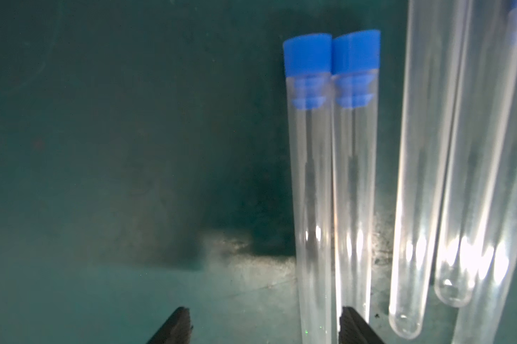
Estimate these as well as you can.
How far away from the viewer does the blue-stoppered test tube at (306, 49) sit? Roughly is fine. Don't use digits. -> Eight centimetres
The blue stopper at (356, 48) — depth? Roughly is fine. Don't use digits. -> Seven centimetres
